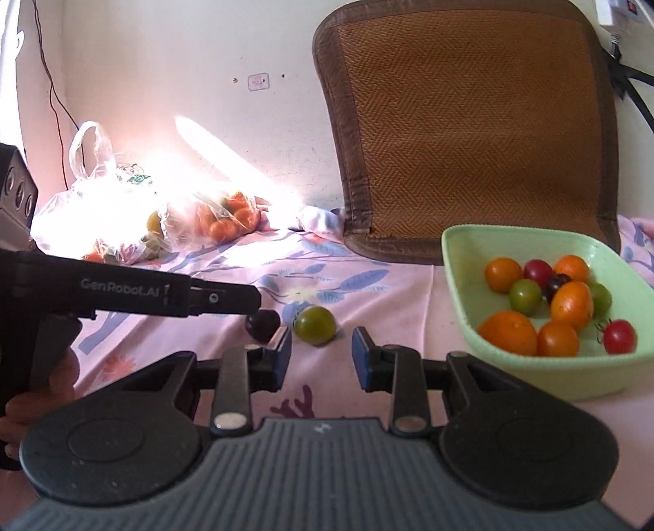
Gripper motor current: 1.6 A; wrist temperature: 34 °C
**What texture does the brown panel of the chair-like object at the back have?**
It has a woven texture with a zigzag pattern.

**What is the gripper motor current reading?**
1.6 A

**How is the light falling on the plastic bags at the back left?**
Bright sunlight hits them and washes out part of the area.

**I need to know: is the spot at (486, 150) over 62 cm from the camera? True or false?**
False.

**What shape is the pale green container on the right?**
It is roughly rectangular with rounded corners.

